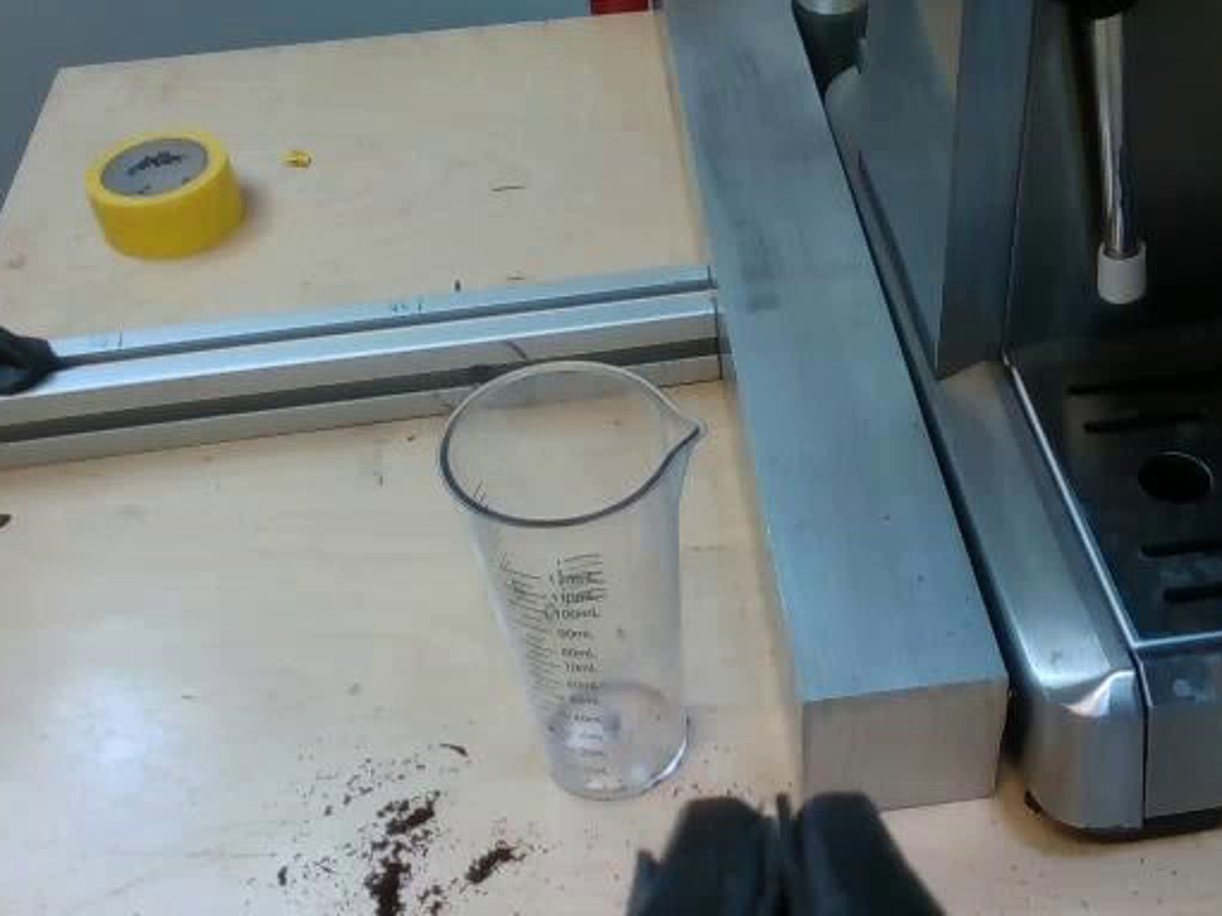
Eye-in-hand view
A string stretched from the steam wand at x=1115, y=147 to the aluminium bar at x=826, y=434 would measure 0.106 m.
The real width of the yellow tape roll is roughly 0.053 m.
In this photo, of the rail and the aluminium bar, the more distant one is the rail.
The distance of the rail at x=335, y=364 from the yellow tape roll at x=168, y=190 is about 0.134 m.
